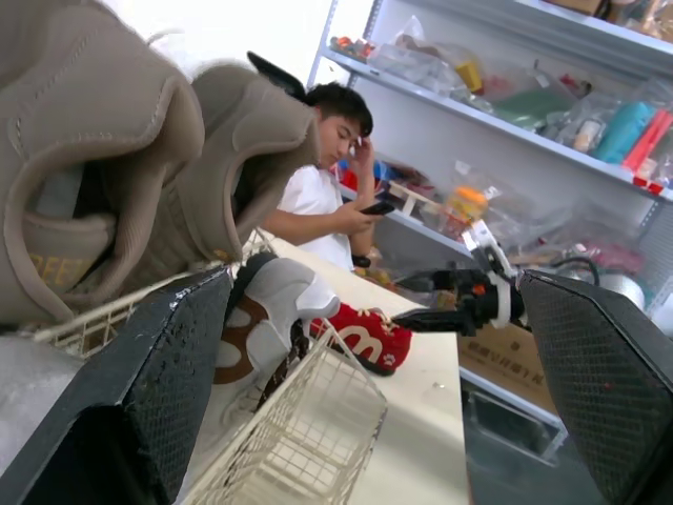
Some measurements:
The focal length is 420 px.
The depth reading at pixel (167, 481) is 6.8 cm.
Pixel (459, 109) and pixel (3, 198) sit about 149.0 cm from each other.
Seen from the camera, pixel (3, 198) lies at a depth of 11.4 cm.
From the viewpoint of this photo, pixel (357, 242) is 131.2 cm away.
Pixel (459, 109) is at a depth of 143.0 cm.
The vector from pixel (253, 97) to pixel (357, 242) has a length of 109.5 cm.
